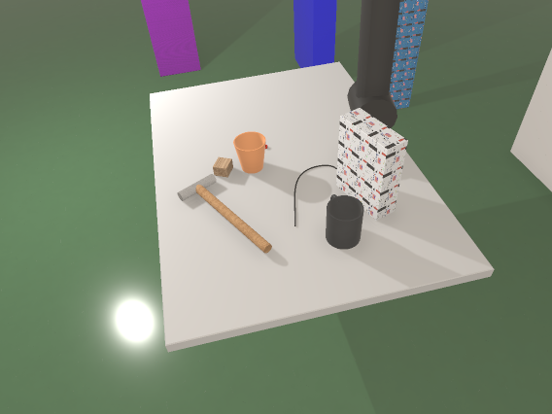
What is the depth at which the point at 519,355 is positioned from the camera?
1.495 meters

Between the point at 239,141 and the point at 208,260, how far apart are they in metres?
0.379

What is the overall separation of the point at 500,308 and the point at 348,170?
36.81 inches

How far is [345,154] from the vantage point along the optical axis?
109.9 cm

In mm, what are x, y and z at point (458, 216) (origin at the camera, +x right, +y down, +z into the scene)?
(802, 41, 1963)

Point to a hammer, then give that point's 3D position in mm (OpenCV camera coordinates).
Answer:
(224,210), at (-132, 9, 1122)

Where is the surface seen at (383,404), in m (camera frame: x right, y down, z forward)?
(0.340, 0.626, 1.399)

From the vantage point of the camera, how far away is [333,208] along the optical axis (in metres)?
1.051

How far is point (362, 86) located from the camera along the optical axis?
43.35 inches

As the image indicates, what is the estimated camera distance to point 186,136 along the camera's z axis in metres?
1.405

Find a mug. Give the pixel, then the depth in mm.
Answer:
[342, 229], 995 mm

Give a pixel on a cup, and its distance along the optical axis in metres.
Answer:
(252, 157), 1.206 metres

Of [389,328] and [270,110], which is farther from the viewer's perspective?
[389,328]

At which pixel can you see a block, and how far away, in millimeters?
[223,167], 1233 millimeters

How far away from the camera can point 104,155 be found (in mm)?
2420

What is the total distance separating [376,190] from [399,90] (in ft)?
5.399

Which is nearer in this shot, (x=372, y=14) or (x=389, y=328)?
(x=372, y=14)

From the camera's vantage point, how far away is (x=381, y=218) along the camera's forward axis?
3.630 feet

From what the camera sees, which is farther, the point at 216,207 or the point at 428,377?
the point at 428,377

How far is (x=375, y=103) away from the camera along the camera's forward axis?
1.095m

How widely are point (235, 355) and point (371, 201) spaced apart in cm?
79.8
